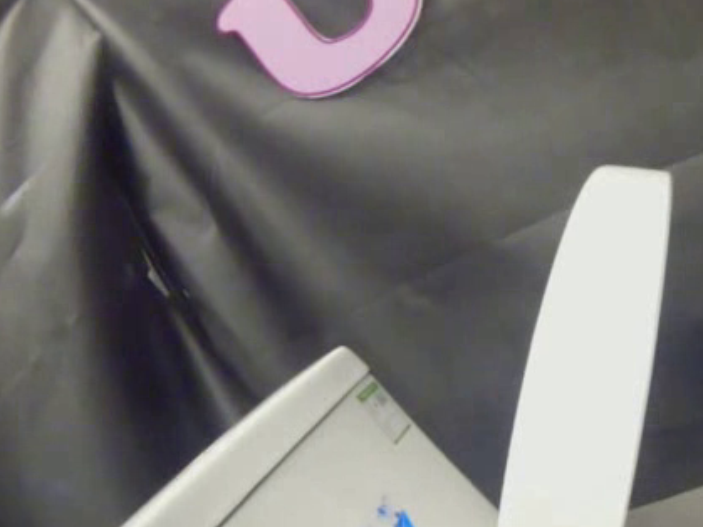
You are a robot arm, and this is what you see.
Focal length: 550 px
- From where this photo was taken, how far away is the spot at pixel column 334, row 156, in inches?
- Approximately 31.3 in
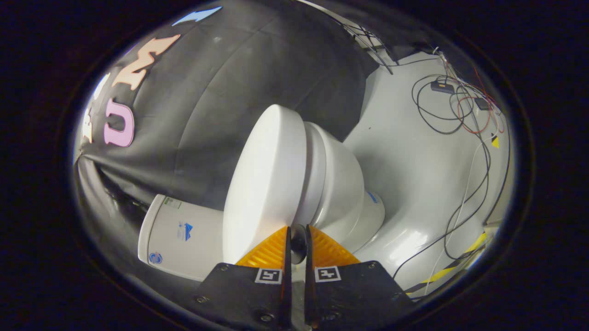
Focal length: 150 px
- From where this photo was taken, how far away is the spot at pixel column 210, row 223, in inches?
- Approximately 16.4 in
